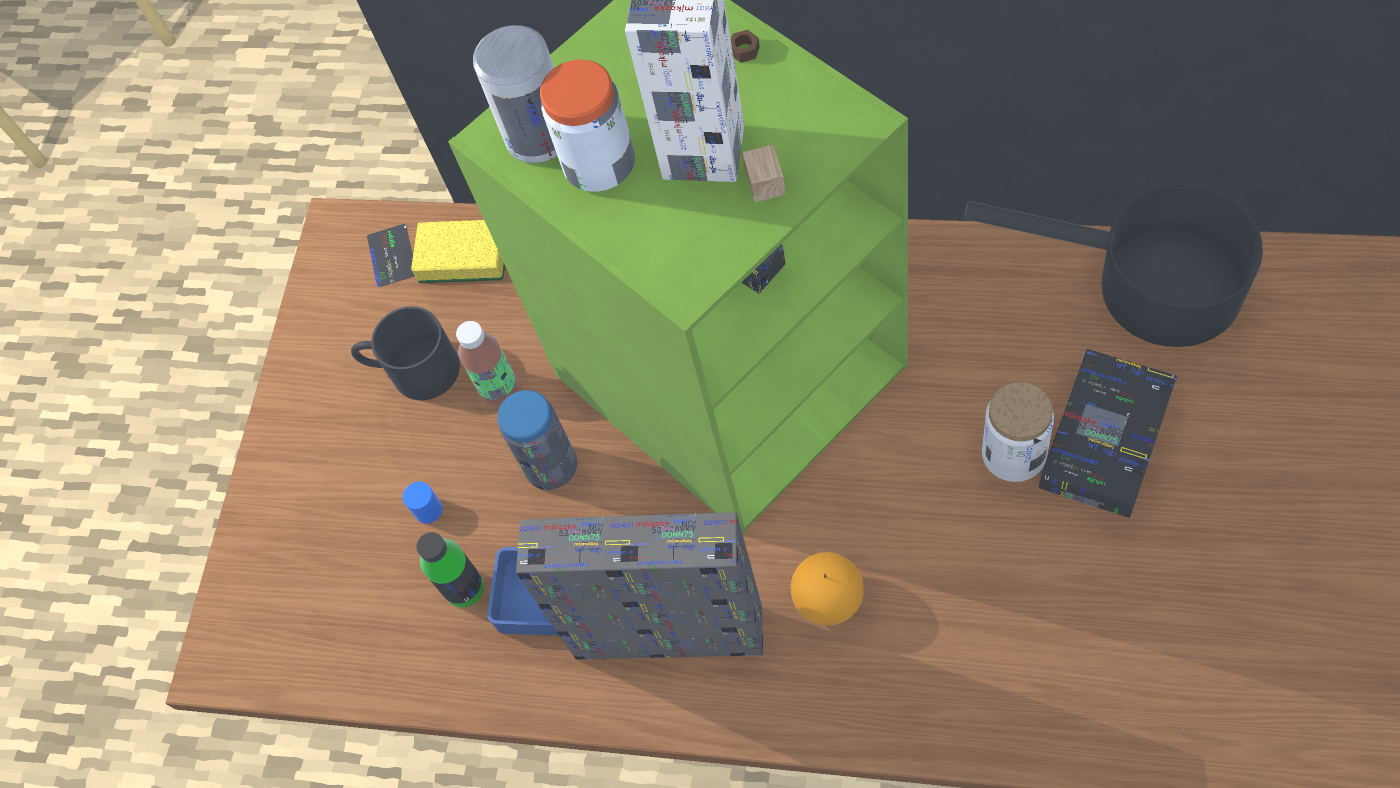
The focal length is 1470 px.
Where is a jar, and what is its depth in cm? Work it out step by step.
Pixel: (1017, 431)
Endpoints: (984, 427), (1050, 435)
Span in pixels = √((1050 - 984)² + (435 - 427)²) = 66 px
Actual span ≈ 7.1 cm
Depth = focal length · actual span / span in pixels = 1470 · 7.1 / 66 = 158.1 cm
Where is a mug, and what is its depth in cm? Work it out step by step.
Pixel: (409, 347)
Endpoints: (380, 321), (445, 391)
Span in pixels = √((445 - 380)² + (391 - 321)²) = 96 px
Actual span ≈ 11.6 cm
Depth = focal length · actual span / span in pixels = 1470 · 11.6 / 96 = 177.6 cm
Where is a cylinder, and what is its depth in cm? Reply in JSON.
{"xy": [422, 502], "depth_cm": 171.0}
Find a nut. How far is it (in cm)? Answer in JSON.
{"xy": [742, 40], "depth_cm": 139.7}
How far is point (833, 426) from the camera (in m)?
1.730
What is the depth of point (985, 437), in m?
1.637
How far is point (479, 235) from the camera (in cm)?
188.7
